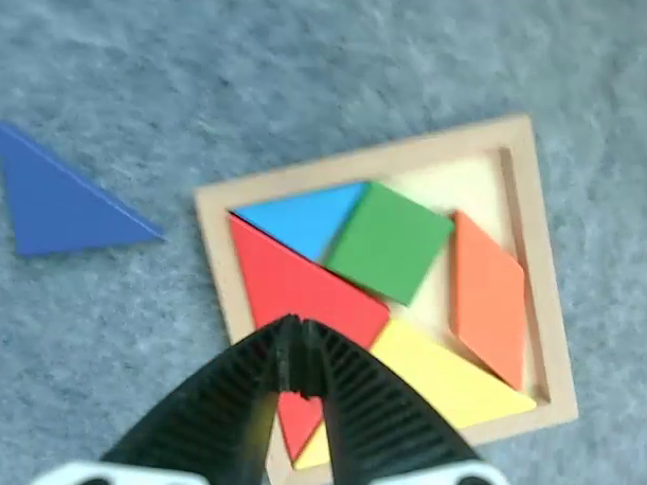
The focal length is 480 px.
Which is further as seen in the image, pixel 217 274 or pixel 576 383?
pixel 576 383

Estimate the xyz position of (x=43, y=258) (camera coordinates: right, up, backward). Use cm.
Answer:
(-10.0, -0.6, -17.3)

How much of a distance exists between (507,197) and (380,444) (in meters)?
0.121

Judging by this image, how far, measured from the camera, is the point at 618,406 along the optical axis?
191 mm

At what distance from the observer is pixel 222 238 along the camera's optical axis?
0.167 meters

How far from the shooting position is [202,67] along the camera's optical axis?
168 mm

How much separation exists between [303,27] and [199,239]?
0.276 feet

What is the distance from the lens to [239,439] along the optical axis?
0.085 m

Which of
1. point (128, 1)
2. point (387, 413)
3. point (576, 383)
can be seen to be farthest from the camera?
point (576, 383)

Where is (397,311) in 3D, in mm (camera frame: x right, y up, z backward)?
(28, -26, -179)

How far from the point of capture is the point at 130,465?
0.077 m

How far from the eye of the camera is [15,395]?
0.585ft

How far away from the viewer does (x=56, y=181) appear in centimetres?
16.1

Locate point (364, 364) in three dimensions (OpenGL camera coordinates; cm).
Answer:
(0.9, -2.7, -10.6)

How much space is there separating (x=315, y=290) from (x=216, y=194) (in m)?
0.048

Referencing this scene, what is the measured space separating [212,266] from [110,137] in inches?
2.26

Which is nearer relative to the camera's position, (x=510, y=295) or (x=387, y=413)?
(x=387, y=413)

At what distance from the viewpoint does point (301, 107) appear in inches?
6.72

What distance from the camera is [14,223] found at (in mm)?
162

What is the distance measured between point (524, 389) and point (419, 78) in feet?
0.404

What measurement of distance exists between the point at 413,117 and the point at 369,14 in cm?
3.9

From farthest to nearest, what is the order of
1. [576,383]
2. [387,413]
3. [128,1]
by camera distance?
[576,383] → [128,1] → [387,413]
